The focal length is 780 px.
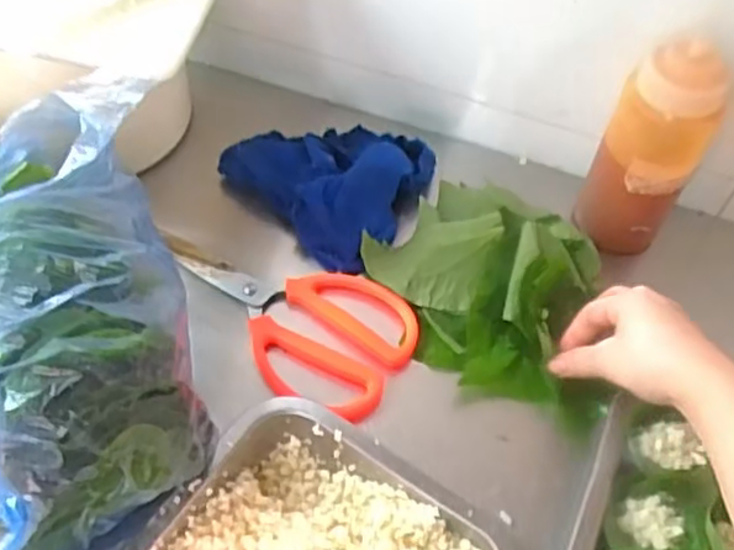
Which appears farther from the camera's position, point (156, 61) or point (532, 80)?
point (532, 80)

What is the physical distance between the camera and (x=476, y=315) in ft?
1.801

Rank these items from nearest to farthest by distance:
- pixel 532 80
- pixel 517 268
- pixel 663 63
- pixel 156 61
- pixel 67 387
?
pixel 67 387 < pixel 156 61 < pixel 663 63 < pixel 517 268 < pixel 532 80

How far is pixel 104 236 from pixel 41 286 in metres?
0.050

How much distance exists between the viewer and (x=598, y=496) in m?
0.458

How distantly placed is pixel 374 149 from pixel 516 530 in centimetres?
29.4

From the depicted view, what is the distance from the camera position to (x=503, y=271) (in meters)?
0.555

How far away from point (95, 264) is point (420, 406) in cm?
24.6

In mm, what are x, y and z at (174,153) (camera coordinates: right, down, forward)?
(-165, -104, 667)

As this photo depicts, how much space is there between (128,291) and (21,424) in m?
0.087

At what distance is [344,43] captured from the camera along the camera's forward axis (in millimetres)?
644

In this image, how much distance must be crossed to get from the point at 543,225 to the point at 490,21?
6.69 inches

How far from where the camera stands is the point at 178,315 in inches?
17.27

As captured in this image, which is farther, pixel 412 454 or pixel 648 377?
pixel 412 454

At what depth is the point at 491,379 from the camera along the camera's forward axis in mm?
535

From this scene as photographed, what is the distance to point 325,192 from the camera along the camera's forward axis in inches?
22.87

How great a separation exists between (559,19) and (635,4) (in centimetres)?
5.7

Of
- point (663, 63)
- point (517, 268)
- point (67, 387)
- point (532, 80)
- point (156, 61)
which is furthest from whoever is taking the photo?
point (532, 80)

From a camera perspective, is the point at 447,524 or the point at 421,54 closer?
the point at 447,524

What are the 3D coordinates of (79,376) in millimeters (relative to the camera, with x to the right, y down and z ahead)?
(-140, 50, 378)

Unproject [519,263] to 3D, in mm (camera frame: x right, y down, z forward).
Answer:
(108, -8, 551)

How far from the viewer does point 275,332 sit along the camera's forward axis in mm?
554

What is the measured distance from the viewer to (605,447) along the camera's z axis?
1.553 ft
